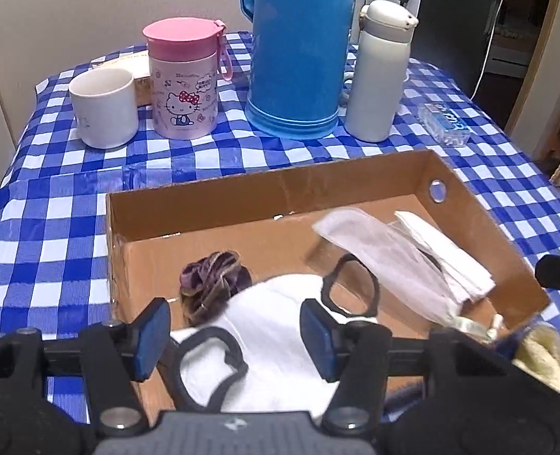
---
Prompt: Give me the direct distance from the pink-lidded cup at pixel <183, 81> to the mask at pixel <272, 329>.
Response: That's roughly 11.8 inches.

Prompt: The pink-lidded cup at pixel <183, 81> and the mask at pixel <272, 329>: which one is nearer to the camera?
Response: It's the mask.

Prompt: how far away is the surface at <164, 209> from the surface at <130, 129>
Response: roughly 6.9 inches

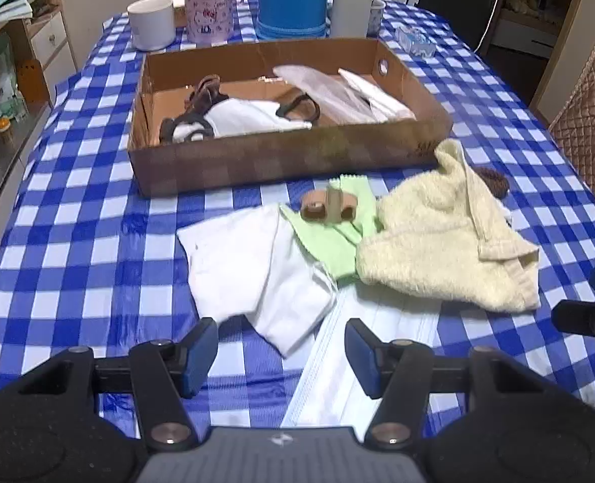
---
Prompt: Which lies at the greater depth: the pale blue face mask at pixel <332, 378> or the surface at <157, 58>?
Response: Farther: the surface at <157, 58>

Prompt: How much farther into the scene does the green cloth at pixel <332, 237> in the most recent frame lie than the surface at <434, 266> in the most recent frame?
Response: Close to 1.9 inches.

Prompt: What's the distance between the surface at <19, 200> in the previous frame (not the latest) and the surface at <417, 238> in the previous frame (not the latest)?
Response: I get 16.2 inches.

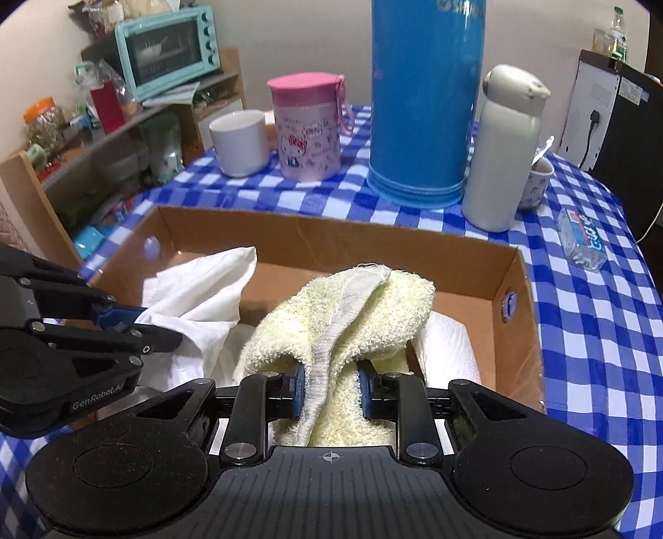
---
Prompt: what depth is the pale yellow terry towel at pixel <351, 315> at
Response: Estimated at 4.7 inches.

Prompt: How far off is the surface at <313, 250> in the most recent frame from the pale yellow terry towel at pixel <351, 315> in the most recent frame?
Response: It's about 6.0 inches.

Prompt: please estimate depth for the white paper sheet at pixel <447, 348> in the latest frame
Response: That's 7.5 inches.

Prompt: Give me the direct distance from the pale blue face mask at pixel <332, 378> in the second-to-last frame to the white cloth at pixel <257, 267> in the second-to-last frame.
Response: I'd say 4.1 inches.

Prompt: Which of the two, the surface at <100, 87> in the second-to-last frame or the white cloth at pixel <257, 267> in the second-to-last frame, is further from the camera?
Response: My answer is the surface at <100, 87> in the second-to-last frame.

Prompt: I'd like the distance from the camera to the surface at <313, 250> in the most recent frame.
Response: 10.5 inches, roughly.

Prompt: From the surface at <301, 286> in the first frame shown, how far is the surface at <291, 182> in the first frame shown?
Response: About 3.9 inches, straight-line.

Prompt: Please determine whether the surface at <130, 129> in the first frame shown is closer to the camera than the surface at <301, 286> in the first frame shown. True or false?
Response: false

